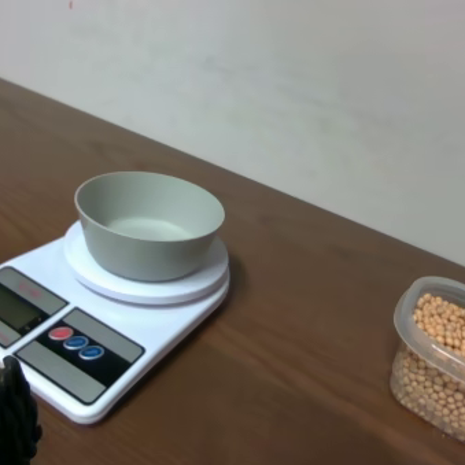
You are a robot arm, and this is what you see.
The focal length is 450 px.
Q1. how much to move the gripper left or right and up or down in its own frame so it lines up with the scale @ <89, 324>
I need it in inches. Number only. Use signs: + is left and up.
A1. 4.5, -4.5

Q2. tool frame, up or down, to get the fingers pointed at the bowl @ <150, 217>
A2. down

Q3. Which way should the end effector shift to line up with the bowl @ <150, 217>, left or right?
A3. left

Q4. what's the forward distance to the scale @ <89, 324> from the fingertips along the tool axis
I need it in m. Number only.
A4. 0.195

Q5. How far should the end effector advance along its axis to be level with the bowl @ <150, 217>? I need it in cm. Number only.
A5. 31.6

